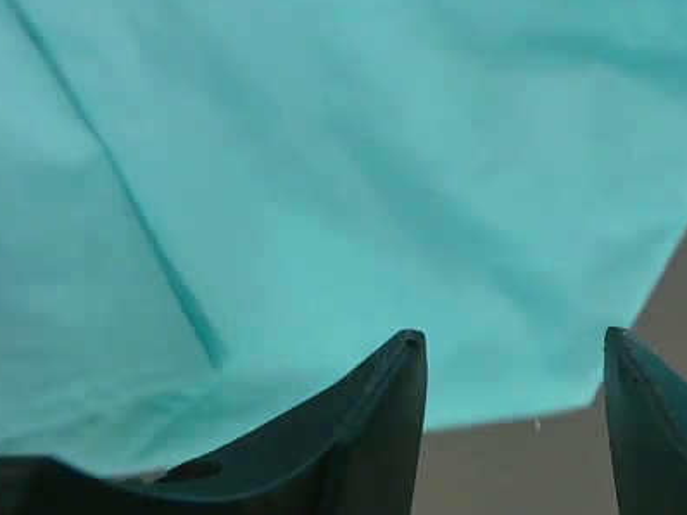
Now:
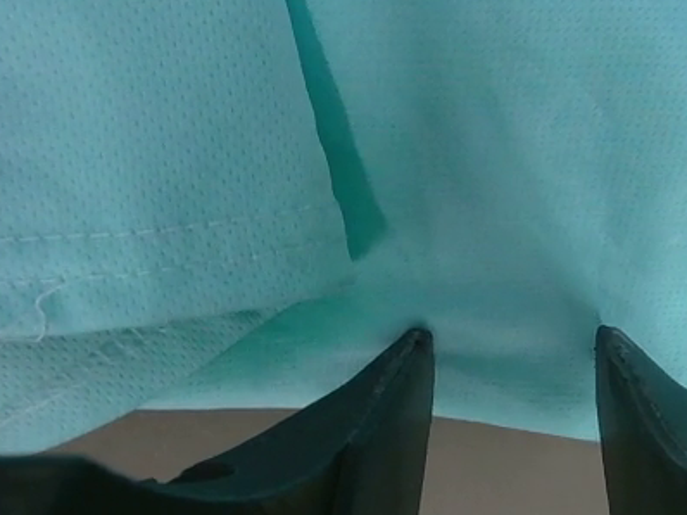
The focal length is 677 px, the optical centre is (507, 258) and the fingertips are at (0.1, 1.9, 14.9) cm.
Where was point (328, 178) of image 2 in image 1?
[193, 332]
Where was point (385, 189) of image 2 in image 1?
[230, 334]
